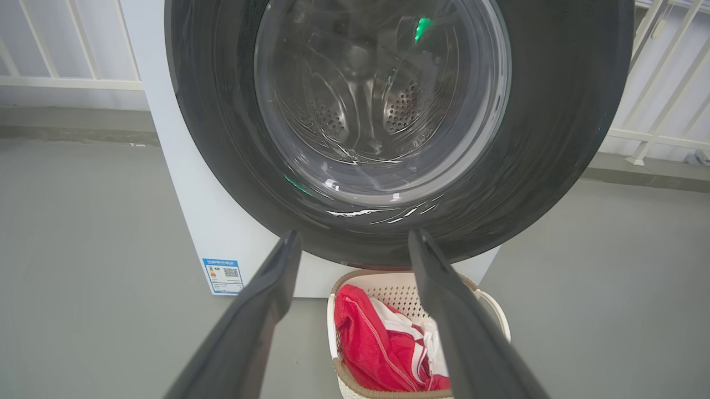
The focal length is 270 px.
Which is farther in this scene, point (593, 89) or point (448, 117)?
point (448, 117)

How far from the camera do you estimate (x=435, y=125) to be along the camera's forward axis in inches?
16.89

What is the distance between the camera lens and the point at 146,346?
1.746 feet

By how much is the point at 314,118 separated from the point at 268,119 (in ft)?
0.24

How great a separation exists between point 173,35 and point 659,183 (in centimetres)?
216.7

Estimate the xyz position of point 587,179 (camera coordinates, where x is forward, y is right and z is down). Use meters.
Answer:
(1.415, 1.232, -0.189)

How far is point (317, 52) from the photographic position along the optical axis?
14.86 inches

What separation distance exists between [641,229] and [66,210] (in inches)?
84.16

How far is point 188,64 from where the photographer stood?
12.15 inches

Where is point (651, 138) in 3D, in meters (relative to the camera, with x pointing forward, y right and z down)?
(1.363, 1.570, -0.409)

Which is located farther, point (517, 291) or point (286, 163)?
point (517, 291)

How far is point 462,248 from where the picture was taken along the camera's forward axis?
1.307 feet

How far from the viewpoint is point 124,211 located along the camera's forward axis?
84.7cm

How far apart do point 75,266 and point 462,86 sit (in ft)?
3.25

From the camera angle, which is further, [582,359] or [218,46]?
[582,359]

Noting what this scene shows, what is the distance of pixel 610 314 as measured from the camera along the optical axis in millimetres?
709

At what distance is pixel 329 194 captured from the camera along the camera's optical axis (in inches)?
17.19
